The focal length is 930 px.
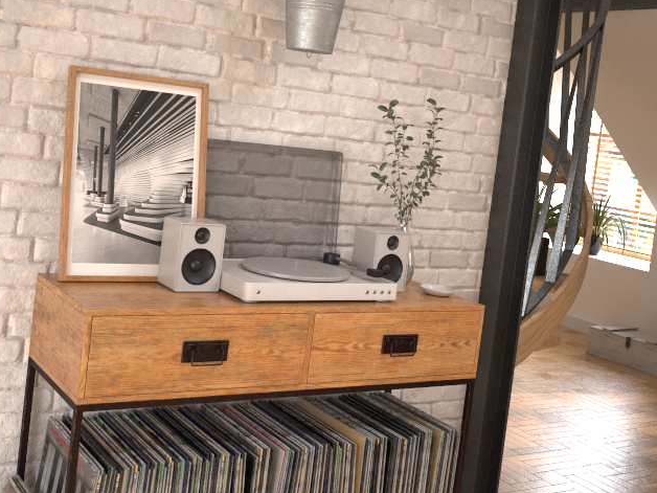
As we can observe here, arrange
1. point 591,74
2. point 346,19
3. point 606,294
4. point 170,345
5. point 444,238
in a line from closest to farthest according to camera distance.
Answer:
point 170,345, point 346,19, point 444,238, point 591,74, point 606,294

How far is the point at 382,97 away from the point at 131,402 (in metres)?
1.36

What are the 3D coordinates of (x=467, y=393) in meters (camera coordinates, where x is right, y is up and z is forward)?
(0.43, -0.46, 2.94)

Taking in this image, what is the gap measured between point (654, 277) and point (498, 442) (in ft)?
13.3

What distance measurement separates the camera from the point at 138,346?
7.54 feet

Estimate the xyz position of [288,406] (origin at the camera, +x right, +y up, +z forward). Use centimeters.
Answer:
(-13, -50, 299)

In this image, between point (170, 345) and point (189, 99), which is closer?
point (170, 345)

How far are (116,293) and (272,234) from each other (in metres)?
0.65

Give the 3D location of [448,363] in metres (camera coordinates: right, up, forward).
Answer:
(0.37, -0.35, 2.86)

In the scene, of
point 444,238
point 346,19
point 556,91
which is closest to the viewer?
point 346,19

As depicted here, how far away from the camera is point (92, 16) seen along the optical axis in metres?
2.54

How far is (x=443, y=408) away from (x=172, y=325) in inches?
58.3

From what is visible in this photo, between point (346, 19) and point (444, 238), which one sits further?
point (444, 238)

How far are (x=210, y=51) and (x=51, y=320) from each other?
91 cm

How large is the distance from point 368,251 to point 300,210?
268mm

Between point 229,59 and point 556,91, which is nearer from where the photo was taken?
point 229,59

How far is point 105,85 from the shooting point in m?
2.55

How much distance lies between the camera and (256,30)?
282 cm

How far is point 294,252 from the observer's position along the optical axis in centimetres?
299

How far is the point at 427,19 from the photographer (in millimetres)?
3152

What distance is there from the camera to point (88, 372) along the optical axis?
7.35 ft

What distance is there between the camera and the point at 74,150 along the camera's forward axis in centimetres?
251

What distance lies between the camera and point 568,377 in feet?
20.1
